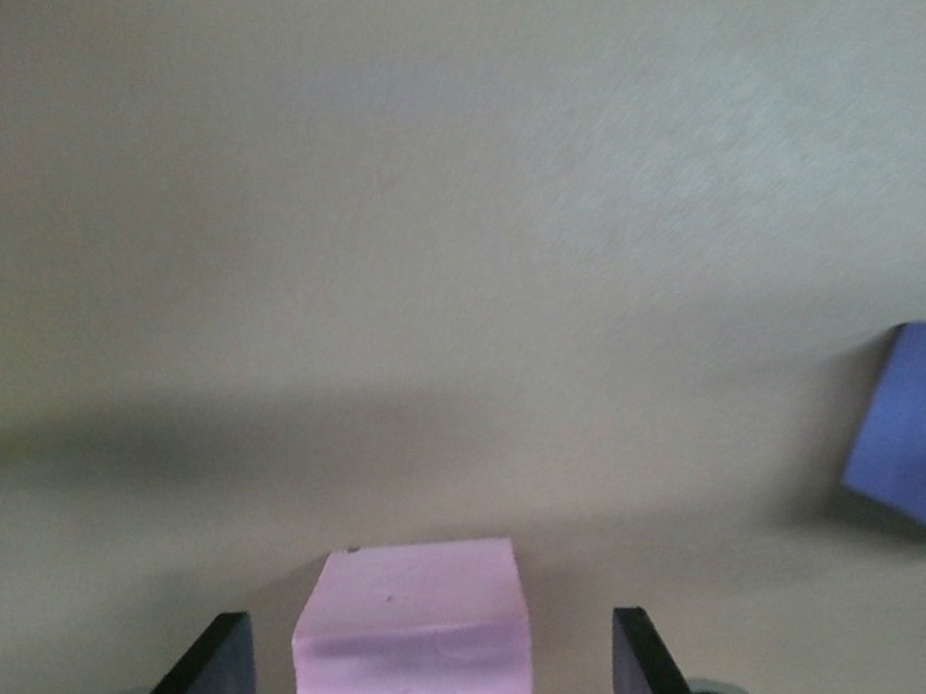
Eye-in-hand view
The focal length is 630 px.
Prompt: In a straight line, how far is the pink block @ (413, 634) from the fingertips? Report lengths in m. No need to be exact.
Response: 0.01

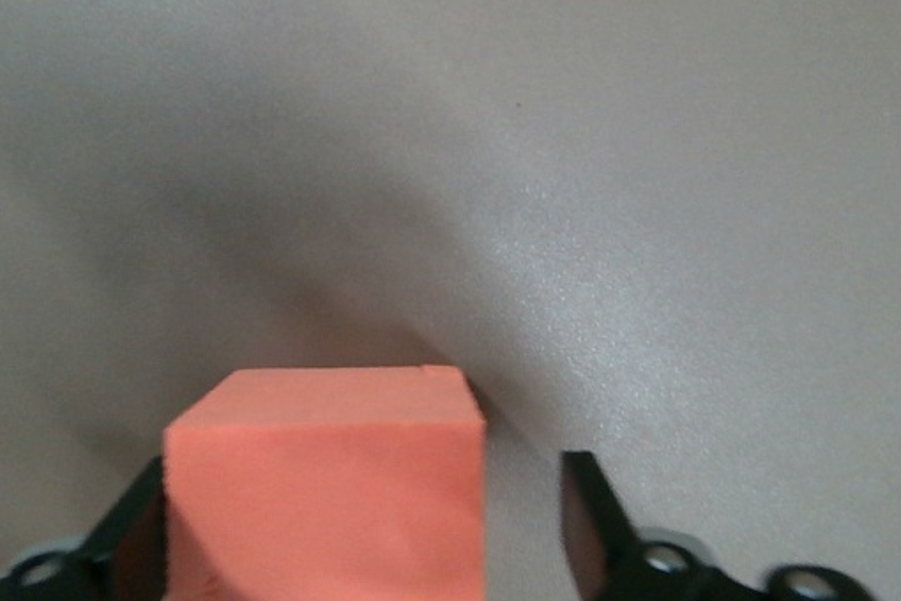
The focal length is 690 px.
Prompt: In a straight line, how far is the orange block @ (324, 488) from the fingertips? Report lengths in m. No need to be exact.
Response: 0.04

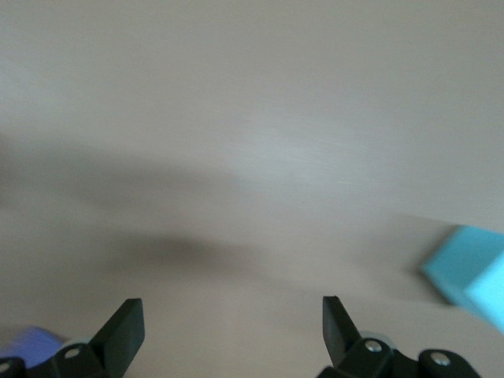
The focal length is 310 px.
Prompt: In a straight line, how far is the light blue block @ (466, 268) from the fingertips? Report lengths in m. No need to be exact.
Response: 0.22

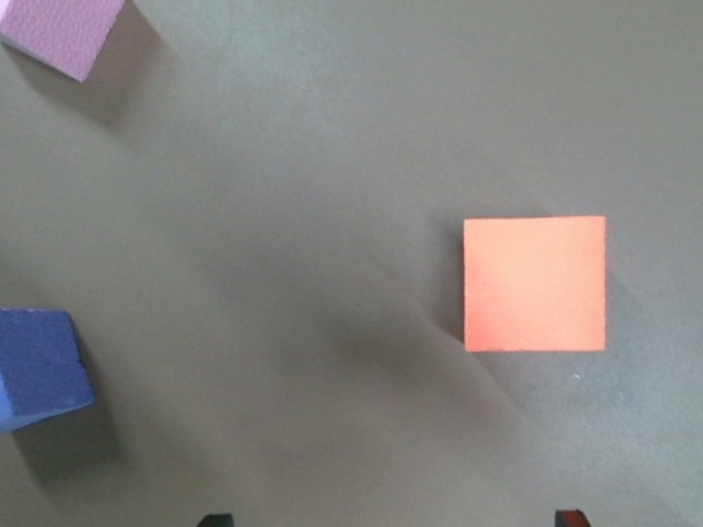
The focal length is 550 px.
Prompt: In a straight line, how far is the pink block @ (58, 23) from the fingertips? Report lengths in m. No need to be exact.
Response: 0.32

